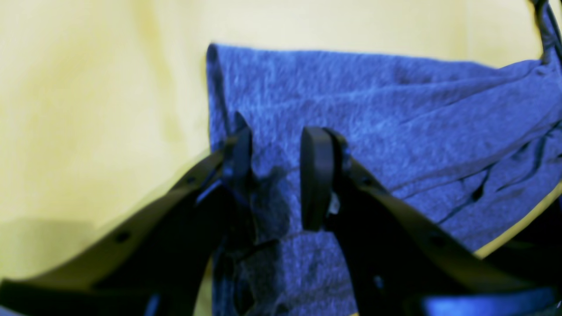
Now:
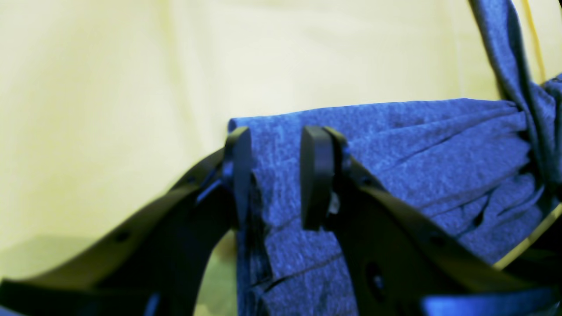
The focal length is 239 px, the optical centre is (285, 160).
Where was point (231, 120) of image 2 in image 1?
[210, 46]
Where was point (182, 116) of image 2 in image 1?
[147, 35]
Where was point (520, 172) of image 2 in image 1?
[522, 147]
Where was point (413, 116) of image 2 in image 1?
[420, 73]
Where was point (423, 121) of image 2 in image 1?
[431, 80]
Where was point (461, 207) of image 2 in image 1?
[460, 180]
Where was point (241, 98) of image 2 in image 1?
[224, 23]
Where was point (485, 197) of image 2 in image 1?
[485, 172]
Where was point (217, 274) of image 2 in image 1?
hidden
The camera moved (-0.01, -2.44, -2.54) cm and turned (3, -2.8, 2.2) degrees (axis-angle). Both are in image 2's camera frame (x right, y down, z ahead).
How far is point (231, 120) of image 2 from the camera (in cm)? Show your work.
Same point in image 1: (210, 46)
Lens distortion: small
Corrected for the turn = (210, 46) rotated by (-3, 2.8, -2.2) degrees = (220, 65)
Disparity in y = 65 - 120 = -55 px
Pixels from centre = 65 - 160 = -95 px
Depth = (focal length * move down - pixels from centre * move ahead) / disparity = (239 * (-2.44) - (-95) * (-2.54)) / (-55) = (-583.16 - 241.3) / (-55) = -824.46 / (-55) = 15.0 cm
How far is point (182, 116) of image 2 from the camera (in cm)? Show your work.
Same point in image 1: (147, 35)
Lens distortion: small
Corrected for the turn = (147, 35) rotated by (-3, 2.8, -2.2) degrees = (161, 58)
Disparity in y = 58 - 116 = -58 px
Pixels from centre = 58 - 160 = -102 px
Depth = (focal length * move down - pixels from centre * move ahead) / disparity = (239 * (-2.44) - (-102) * (-2.54)) / (-58) = (-583.16 - 259.08) / (-58) = -842.24 / (-58) = 14.5 cm
